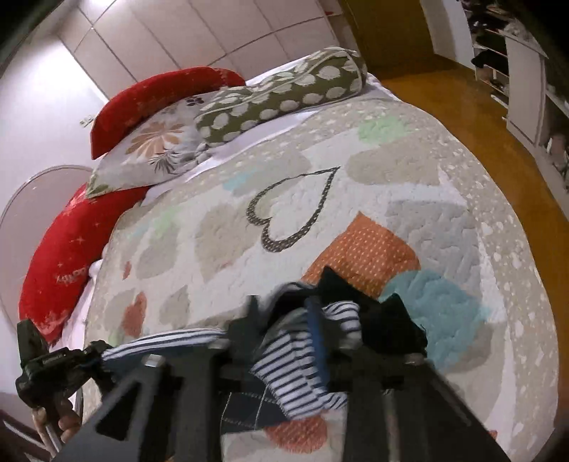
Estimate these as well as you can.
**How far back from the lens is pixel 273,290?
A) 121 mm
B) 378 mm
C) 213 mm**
C

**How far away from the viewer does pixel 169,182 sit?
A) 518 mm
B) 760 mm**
A

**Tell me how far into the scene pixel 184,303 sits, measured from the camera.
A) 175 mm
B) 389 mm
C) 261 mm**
C

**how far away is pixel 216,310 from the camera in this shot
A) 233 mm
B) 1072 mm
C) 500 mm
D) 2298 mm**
A

